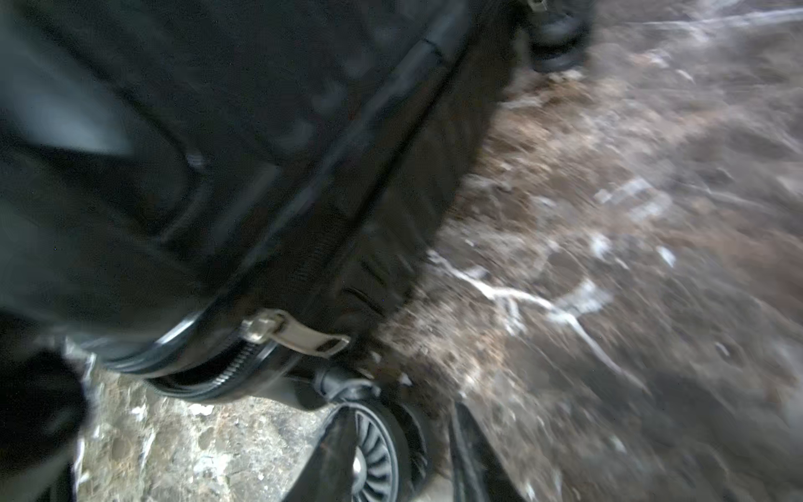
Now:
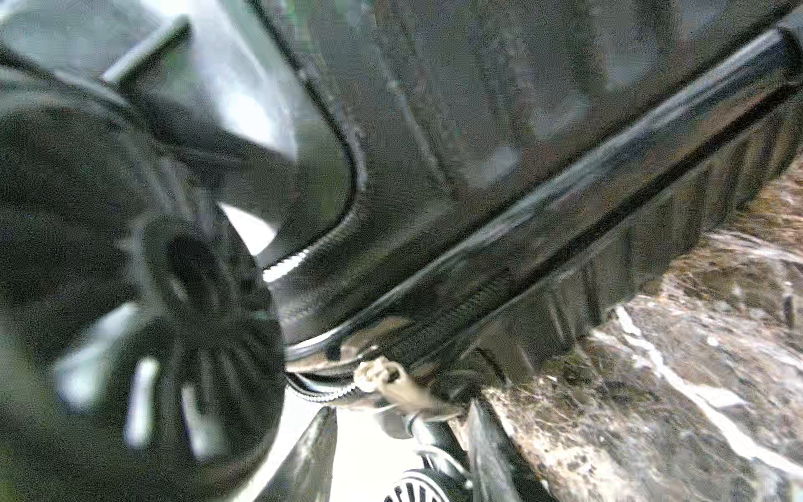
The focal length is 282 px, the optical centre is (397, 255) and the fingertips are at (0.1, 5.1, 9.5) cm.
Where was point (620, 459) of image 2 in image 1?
[441, 334]
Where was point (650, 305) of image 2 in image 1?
[439, 233]
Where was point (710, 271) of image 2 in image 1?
[464, 203]
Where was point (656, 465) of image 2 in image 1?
[457, 326]
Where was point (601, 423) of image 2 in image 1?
[428, 320]
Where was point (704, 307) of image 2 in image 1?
[463, 224]
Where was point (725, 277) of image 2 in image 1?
[471, 204]
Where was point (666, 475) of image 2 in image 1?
[462, 328]
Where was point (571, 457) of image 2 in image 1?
[416, 350]
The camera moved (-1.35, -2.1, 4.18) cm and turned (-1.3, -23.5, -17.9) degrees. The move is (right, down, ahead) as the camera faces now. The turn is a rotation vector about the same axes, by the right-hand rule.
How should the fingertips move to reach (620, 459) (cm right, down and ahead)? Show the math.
In image 1: (441, 334)
Lens distortion: small
Without the rotation = (441, 334) rotated by (1.3, 23.5, 17.9) degrees = (541, 369)
Parallax in y = 369 - 459 = -90 px
Pixels from centre = 369 - 255 = 114 px
Depth = (focal length × move down - pixels from centre × move ahead) / parallax = (282 × (-2.1) - 114 × 4.18) / (-90) = (-592.2 - 476.52) / (-90) = -1068.72 / (-90) = 11.9 cm
Right of the camera ≈ 9.5 cm
Down from the camera ≈ 8.0 cm
From the fingertips = (right, down, depth) - fingertips = (9.5, 8.0, 11.9) - (0.1, 5.1, 9.5) = (9.4, 2.9, 2.4) cm
Between the fingers? no
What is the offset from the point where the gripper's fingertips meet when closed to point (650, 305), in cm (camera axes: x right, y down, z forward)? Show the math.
In image 1: (439, 233)
Lens distortion: small
Without the rotation = (439, 233) rotated by (1.3, 23.5, 17.9) degrees = (578, 259)
Parallax in x = 578 - 650 = -72 px
Pixels from centre = 578 - 397 = 181 px
Depth = (focal length × move right - pixels from centre × move ahead) / parallax = (282 × (-1.35) - 181 × 4.18) / (-72) = (-380.7 - 756.58) / (-72) = -1137.28 / (-72) = 15.8 cm
Right of the camera ≈ 14.3 cm
Down from the camera ≈ 2.6 cm
From the fingertips = (right, down, depth) - fingertips = (14.3, 2.6, 15.8) - (0.1, 5.1, 9.5) = (14.2, -2.5, 6.3) cm
Between the fingers? no
